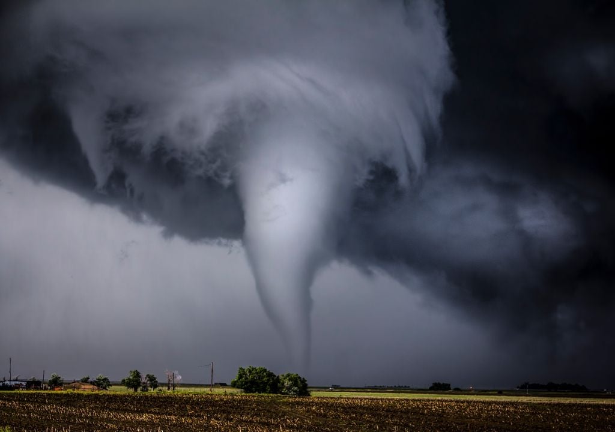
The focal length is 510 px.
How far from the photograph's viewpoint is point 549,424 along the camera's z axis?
252ft

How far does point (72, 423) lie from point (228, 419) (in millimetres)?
21139

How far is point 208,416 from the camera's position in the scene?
250 feet

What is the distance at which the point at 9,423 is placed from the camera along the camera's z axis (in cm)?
5947

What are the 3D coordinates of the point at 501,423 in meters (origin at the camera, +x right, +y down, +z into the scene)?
(29.27, 31.26, 76.44)

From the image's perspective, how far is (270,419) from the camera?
7350 cm

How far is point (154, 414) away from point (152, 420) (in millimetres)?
9309

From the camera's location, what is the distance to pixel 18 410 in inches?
3093

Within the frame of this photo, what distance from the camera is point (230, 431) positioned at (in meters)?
56.2

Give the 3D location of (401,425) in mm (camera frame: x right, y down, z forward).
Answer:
(12666, 28286, 68375)

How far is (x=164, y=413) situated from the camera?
7962 centimetres

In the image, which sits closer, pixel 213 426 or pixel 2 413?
pixel 213 426

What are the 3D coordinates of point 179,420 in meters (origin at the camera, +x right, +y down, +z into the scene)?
(-17.10, 27.49, 68.00)

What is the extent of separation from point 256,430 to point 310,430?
253 inches

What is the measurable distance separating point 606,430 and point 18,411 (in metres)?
83.8

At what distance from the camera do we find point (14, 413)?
7419 cm

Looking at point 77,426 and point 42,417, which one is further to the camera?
point 42,417

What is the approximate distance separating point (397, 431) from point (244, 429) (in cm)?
1810

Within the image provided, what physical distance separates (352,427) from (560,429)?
29583mm

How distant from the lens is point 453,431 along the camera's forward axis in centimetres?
6425
